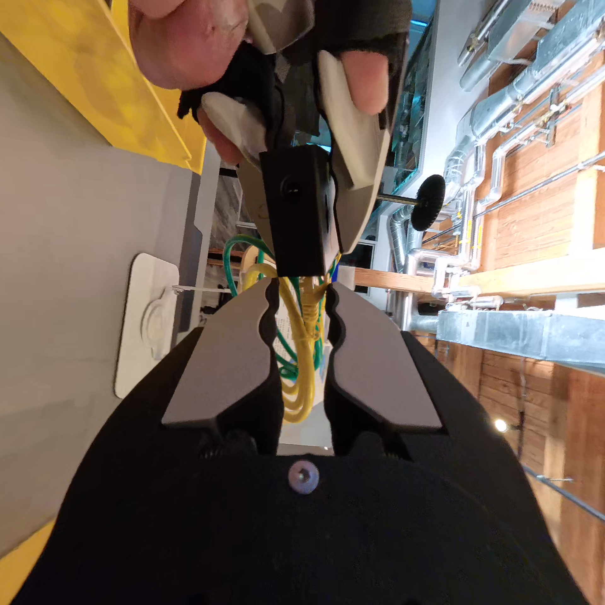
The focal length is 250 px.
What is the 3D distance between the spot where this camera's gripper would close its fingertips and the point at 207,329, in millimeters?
66

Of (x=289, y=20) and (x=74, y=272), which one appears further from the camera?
(x=74, y=272)

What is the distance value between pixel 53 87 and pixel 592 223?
115.44 inches

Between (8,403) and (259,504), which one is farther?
(8,403)

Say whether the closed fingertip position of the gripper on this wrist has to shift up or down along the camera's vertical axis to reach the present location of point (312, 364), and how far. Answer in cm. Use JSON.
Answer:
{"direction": "down", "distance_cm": 4.4}

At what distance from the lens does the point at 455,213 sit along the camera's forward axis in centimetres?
347.6

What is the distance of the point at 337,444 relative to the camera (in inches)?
4.42

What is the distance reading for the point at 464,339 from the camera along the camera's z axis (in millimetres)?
2315

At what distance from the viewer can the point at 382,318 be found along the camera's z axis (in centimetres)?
9.8

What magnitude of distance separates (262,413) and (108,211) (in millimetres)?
366

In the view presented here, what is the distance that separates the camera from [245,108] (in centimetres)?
10.9

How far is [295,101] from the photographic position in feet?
3.487

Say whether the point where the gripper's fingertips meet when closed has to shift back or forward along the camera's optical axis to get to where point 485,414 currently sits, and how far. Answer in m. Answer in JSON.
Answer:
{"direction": "back", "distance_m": 0.078}

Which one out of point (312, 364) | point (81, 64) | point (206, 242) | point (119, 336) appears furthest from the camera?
point (206, 242)

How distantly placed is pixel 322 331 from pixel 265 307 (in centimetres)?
8.1

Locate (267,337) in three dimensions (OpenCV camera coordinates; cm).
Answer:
(-1.4, 1.3, 9.8)

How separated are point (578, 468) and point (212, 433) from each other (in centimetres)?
292.6

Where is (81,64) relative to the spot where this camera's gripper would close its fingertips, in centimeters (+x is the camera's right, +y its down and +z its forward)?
(-16.9, -17.2, 5.1)

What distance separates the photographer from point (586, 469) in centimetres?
182.4

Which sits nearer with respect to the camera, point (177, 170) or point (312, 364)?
point (312, 364)

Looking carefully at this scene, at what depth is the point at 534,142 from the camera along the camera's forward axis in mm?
2803

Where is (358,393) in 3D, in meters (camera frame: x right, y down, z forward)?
(0.015, 0.025, 0.070)

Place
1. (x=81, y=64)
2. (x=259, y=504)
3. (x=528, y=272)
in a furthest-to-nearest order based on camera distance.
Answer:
(x=528, y=272) → (x=81, y=64) → (x=259, y=504)

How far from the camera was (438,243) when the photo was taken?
4.089 metres

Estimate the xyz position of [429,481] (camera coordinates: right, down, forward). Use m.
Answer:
(0.024, 0.034, 0.049)

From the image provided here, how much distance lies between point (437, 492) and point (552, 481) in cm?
292.6

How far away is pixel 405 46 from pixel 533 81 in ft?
11.594
